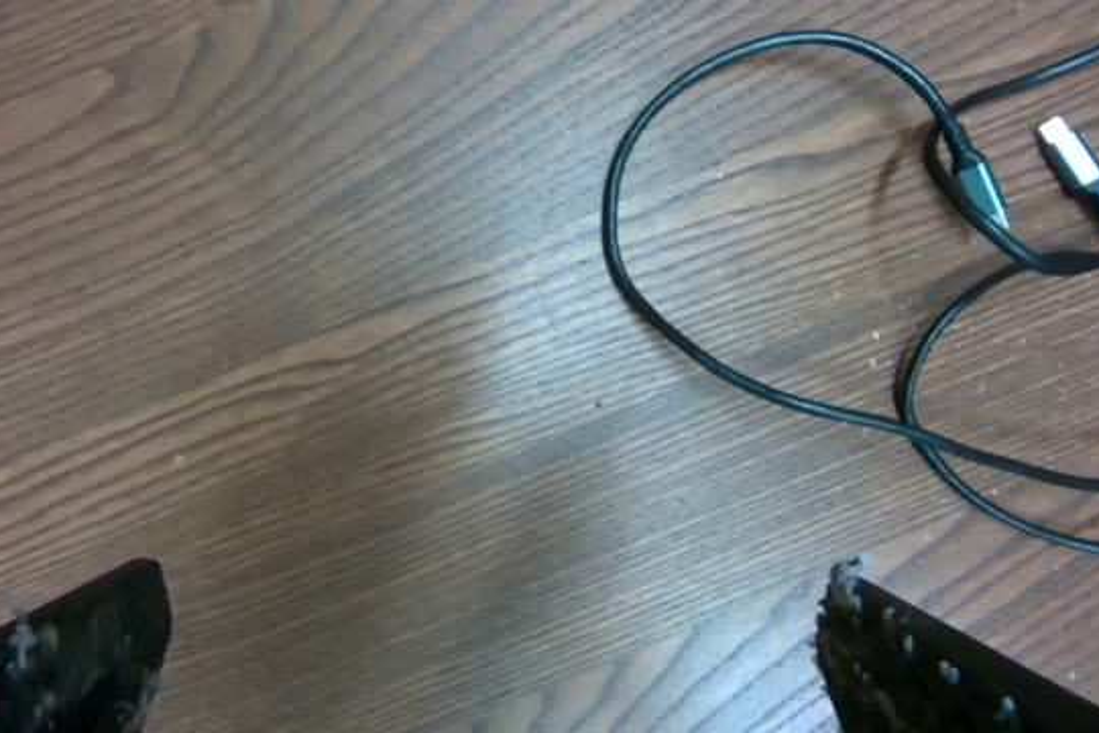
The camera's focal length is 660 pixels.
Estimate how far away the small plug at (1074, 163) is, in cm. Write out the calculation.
Physical size ~ 3.3 cm
Opposite edges: (1049, 120), (1094, 195)
Size in the image = sqrt((1094 - 1049)**2 + (195 - 120)**2) = 87 px
Depth = focal length * physical size / size in the image = 660 * 3.3 / 87 = 25.0 cm
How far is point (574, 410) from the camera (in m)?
0.254
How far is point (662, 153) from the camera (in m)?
0.251
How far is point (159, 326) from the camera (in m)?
0.247
